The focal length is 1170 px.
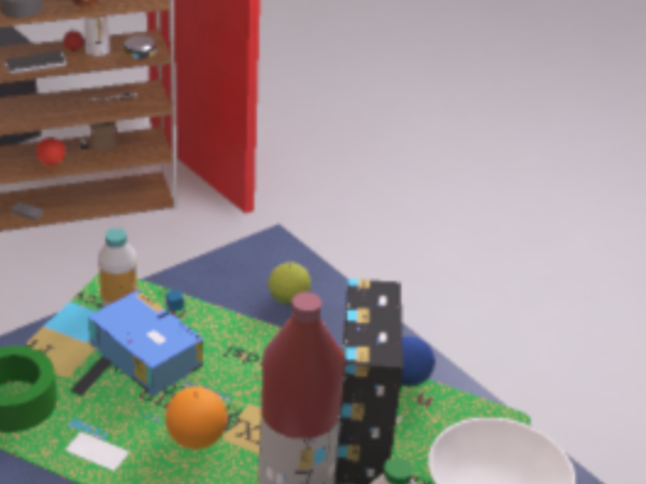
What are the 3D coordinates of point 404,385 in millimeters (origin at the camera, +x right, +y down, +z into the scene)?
(106, 189, 1556)

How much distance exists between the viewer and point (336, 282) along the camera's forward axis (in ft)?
5.76

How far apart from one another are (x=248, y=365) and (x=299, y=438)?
0.33 m

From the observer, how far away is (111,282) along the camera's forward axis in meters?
1.63

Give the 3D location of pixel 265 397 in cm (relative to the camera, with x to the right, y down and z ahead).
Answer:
(-6.3, 16.9, 126.8)

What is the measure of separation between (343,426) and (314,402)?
136 millimetres

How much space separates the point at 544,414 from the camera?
9.509 feet

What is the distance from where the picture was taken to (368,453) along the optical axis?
1391mm

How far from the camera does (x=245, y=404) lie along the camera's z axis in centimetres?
153.0

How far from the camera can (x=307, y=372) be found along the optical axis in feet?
4.02

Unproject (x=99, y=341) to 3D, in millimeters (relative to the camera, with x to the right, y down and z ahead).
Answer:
(-305, 137, 1579)

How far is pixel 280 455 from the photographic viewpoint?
1.29 m

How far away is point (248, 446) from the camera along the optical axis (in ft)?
4.83

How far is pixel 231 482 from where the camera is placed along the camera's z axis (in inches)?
55.90
